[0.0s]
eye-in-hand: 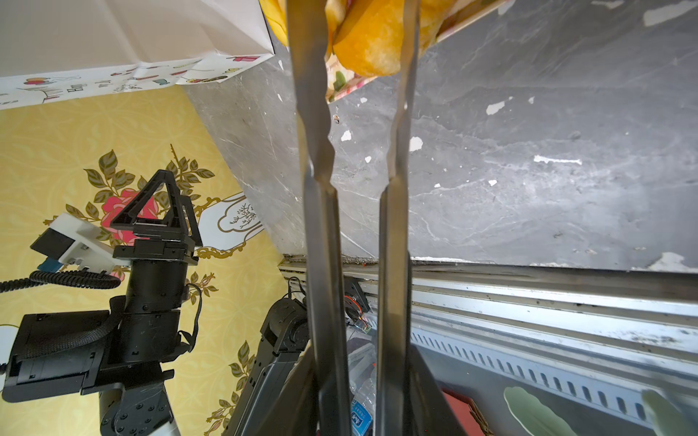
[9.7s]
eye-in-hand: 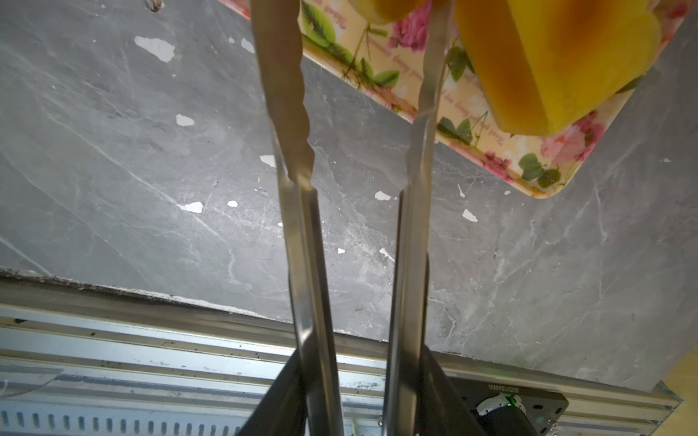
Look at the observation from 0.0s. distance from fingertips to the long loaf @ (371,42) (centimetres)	16
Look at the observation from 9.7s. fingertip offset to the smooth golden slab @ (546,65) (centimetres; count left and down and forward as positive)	[-10, -10, +9]
